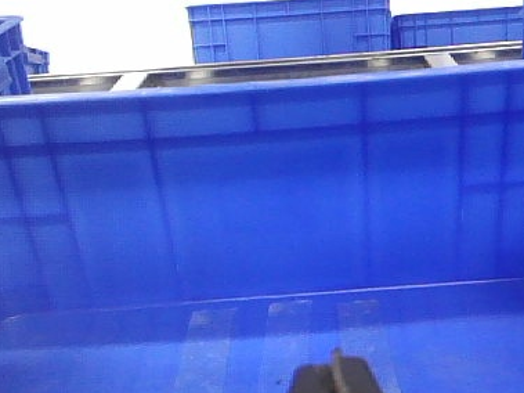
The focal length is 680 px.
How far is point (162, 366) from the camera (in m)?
0.43
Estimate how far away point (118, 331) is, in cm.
46.4
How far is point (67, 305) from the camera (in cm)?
48.4
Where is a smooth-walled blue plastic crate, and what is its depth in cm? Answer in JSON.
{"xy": [343, 24], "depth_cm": 135.1}
